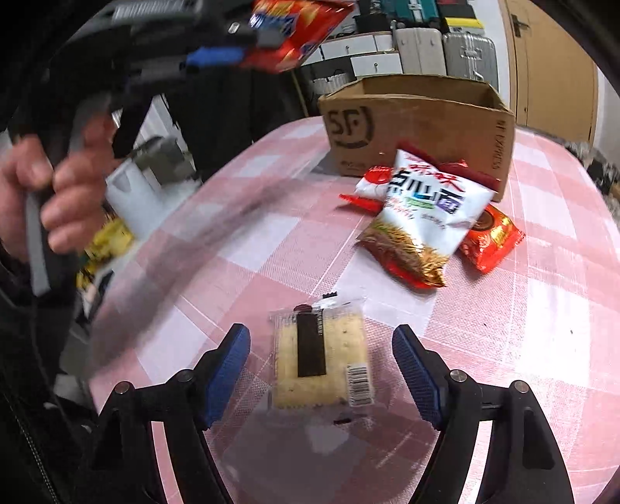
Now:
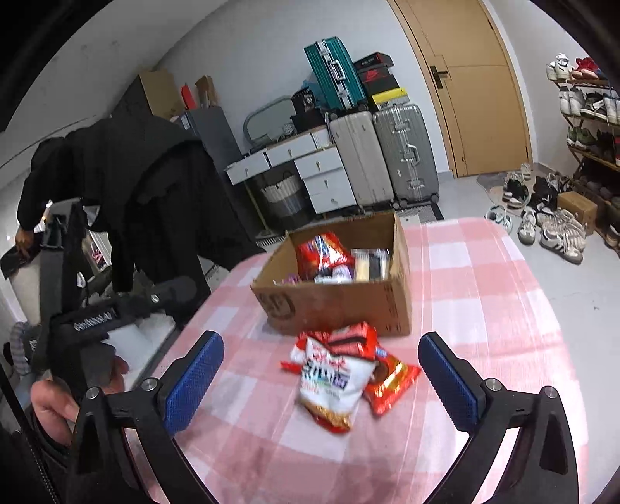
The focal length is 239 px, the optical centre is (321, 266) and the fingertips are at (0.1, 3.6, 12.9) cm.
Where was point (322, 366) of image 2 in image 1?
[424, 179]
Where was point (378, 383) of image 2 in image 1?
[483, 231]
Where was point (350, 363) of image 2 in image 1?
[464, 182]
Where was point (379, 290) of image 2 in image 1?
[491, 122]
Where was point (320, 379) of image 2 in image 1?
[418, 197]
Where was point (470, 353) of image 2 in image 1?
[562, 242]
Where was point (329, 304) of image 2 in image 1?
[422, 130]
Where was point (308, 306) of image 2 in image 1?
[392, 130]
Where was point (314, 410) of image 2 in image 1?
[396, 247]
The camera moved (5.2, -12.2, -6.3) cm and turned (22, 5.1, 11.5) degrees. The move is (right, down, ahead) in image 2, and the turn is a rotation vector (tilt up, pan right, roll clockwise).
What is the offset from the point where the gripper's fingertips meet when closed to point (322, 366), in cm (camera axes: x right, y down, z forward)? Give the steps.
Match in image 1: (424, 179)
Lens distortion: too large to triangulate
Depth by eye ≈ 25.2 cm
Right of the camera ≈ 0.2 cm
Down from the camera ≈ 11.3 cm
From the fingertips = (right, down, depth) - fingertips = (0.2, 11.3, 25.2) - (0.1, 3.6, 12.9) = (0.1, 7.7, 12.3) cm
Would closing now pinch that exact spot? no
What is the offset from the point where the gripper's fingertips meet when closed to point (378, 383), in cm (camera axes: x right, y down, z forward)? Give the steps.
Match in image 1: (483, 231)
Lens distortion: too large to triangulate
Depth by eye ≈ 24.1 cm
Right of the camera ≈ 6.4 cm
Down from the camera ≈ 13.2 cm
From the fingertips = (right, down, depth) - fingertips = (6.4, 13.2, 24.1) - (0.1, 3.6, 12.9) = (6.3, 9.6, 11.2) cm
Would closing now pinch that exact spot? no
